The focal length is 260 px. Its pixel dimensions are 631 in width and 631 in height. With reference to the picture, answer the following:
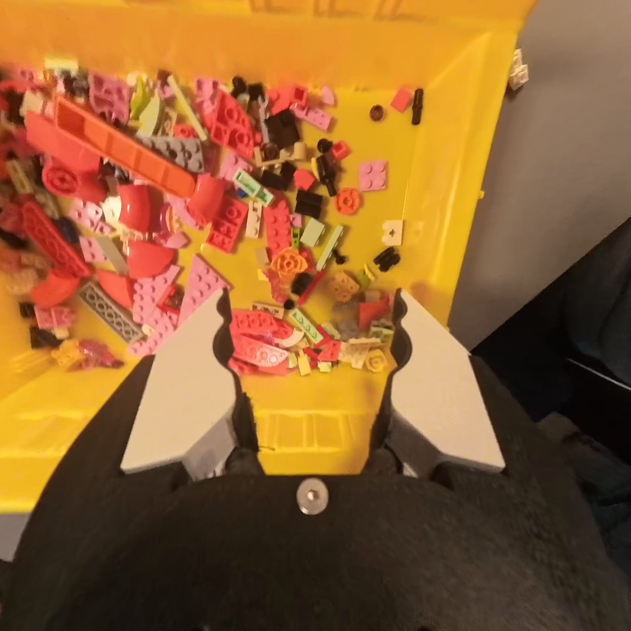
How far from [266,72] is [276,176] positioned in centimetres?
4.7

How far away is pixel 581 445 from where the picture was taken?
1.199 m

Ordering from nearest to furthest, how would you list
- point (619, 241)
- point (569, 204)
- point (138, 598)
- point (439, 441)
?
point (138, 598) → point (439, 441) → point (569, 204) → point (619, 241)

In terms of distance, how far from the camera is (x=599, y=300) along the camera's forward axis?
0.256 meters

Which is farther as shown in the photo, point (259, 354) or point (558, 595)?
point (259, 354)

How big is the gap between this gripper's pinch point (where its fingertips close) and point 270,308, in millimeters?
53

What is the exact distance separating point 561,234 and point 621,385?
0.278 m

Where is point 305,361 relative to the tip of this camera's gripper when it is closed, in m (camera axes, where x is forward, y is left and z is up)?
(0.053, 0.008, -0.051)

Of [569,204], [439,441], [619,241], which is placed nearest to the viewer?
[439,441]

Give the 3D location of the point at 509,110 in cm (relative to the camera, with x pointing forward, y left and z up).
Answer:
(15.8, -11.6, 12.2)

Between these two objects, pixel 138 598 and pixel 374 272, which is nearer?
pixel 138 598

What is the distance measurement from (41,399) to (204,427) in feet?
0.632

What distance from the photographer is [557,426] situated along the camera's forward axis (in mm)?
1182

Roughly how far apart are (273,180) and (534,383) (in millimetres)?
381

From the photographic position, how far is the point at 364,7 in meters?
0.096

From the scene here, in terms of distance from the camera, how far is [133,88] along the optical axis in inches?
5.56

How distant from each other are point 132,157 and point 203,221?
47 mm

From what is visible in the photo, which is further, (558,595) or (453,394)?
(453,394)

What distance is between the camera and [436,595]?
0.039m

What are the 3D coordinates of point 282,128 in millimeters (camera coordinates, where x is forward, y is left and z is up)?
(147, 18, 104)

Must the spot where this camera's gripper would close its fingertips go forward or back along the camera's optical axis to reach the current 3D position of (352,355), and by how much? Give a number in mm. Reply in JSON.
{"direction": "forward", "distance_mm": 58}

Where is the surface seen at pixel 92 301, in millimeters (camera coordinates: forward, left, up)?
(184, 155, 10)

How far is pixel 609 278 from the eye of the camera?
24.9cm

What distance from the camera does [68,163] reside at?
0.486 feet

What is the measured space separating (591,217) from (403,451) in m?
0.228

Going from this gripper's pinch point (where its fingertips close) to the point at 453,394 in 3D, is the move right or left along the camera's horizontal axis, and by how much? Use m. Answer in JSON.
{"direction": "right", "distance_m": 0.039}

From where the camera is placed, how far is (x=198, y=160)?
149mm
